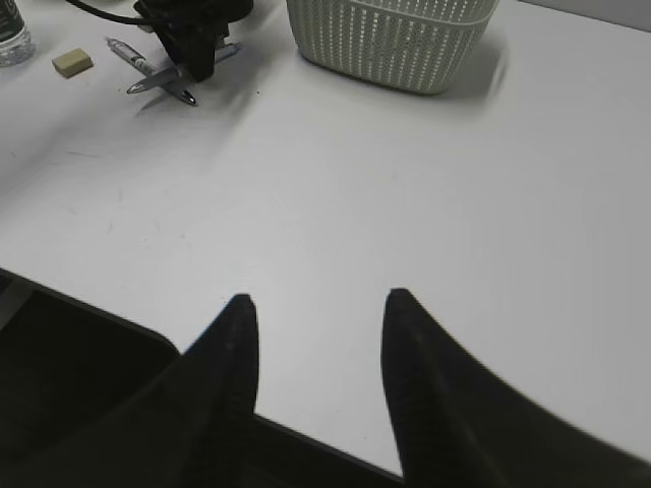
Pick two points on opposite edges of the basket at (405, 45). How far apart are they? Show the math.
Real span ≈ 18.1 cm
Opposite edges: (298, 47), (473, 47)
Span in the image = 473 − 298 = 175 px
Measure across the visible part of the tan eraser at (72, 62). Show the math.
Real span ≈ 3.3 cm
Opposite edges: (57, 70), (87, 55)
Span in the image = √((87 − 57)² + (70 − 55)²) = 34 px
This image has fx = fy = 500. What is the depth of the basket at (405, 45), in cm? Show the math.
Depth = focal length × real span ÷ span in the image = 500 × 18.1 ÷ 175 = 51.7 cm
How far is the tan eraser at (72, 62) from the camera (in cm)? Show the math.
Depth = focal length × real span ÷ span in the image = 500 × 3.3 ÷ 34 = 48.5 cm
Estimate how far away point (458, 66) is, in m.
0.492
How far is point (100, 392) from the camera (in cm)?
108.7
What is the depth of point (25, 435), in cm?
103.0
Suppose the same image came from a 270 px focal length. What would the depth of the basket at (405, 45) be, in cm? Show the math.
Depth = focal length × real span ÷ span in the image = 270 × 18.1 ÷ 175 = 27.9 cm
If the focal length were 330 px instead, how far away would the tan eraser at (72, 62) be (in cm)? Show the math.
Depth = focal length × real span ÷ span in the image = 330 × 3.3 ÷ 34 = 32.0 cm
